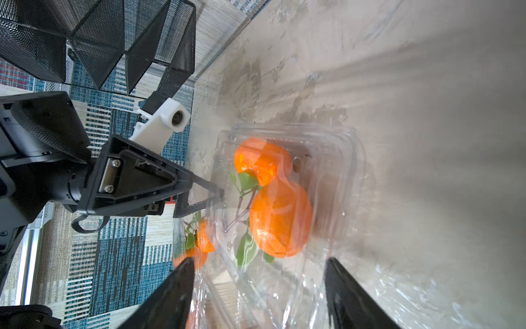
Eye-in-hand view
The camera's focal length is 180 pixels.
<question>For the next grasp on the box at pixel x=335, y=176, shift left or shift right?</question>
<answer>Right</answer>
